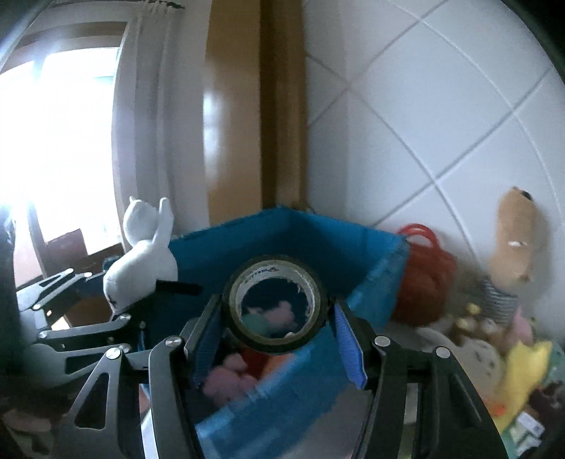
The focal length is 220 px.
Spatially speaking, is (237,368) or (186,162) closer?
(237,368)

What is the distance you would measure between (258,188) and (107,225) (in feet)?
3.93

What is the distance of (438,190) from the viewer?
1.708 feet

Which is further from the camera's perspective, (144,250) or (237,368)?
(237,368)

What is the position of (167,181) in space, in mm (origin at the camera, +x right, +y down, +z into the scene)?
(-714, -374, 1222)

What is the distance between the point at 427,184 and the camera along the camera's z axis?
1.767 feet

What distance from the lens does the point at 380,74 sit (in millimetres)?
489

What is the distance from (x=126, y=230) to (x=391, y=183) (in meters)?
0.68

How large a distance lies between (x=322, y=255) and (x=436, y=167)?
1.501 ft

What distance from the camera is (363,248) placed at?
555 millimetres

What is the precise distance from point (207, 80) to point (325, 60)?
1.533ft

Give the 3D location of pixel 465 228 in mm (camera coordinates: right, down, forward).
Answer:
(583, -37, 496)

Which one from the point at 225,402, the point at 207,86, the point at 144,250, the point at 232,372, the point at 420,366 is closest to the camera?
the point at 420,366

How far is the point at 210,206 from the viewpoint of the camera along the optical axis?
89.0 cm

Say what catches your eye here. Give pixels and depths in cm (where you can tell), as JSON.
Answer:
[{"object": "red bag", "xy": [424, 272], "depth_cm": 49.3}, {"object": "white tiled wall", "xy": [441, 106], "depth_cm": 42.0}, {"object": "bin", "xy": [318, 240], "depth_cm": 65.2}, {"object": "white curtain", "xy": [148, 117], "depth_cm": 96.6}, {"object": "tan plush toy", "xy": [516, 244]}]

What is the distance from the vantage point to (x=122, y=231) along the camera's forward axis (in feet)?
3.36

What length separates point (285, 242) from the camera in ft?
2.33

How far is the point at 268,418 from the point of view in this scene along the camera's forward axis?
5.32 inches
